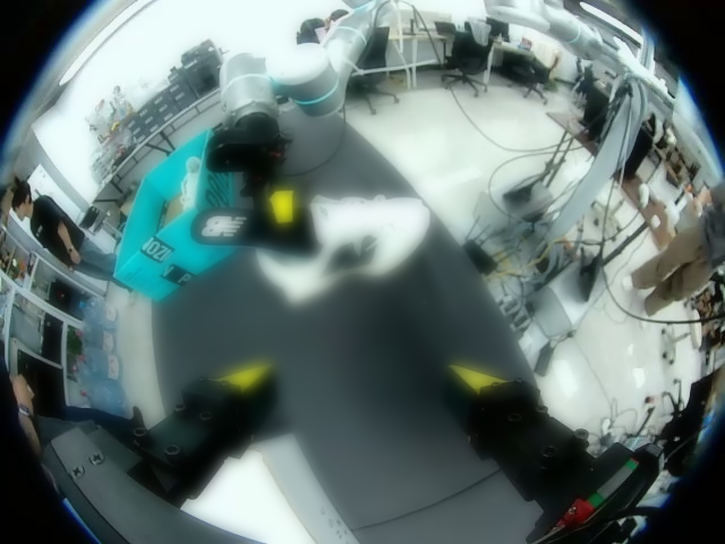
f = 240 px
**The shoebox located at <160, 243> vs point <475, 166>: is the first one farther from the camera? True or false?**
false

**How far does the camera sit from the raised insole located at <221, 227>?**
That's 0.259 m.

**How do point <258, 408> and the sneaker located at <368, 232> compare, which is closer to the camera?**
Going with point <258, 408>.

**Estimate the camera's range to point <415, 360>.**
It's 0.338 m away.

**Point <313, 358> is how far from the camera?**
Approximately 0.357 m.

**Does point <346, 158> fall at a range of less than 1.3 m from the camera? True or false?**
true

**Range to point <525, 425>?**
That's 0.052 m.

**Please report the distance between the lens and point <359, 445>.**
Point <359, 445> sits about 0.292 m away.

